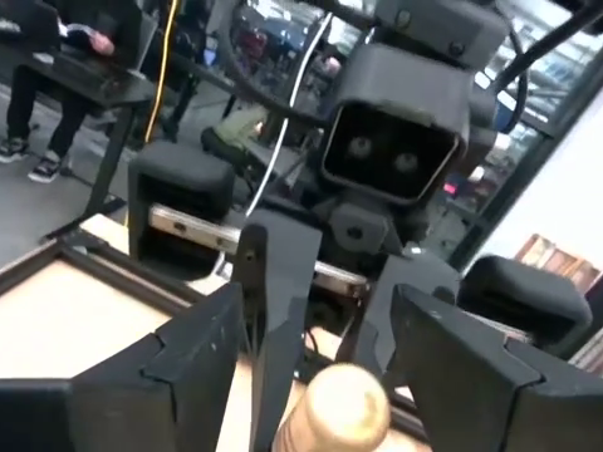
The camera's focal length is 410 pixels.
depth from camera for the spot at pixel x=372, y=288
Use centimeters. No need to be exact. Say it as you would aloud. seventeen centimetres
depth from camera for the spot at pixel x=555, y=254
Use centimeters. No need to be exact. Say it as you would aloud. three hundred fifty-two centimetres
depth from camera for the spot at pixel x=5, y=89
Use centimeters. No need to be exact. Say it as you would aloud. three hundred forty-one centimetres
depth from camera for the spot at pixel x=575, y=188
Use centimeters. No need to be exact. Say it as you would aloud. three hundred forty centimetres
depth from camera for the spot at pixel x=341, y=127
Use centimeters. No need to be exact. Say it as you would aloud. sixteen centimetres
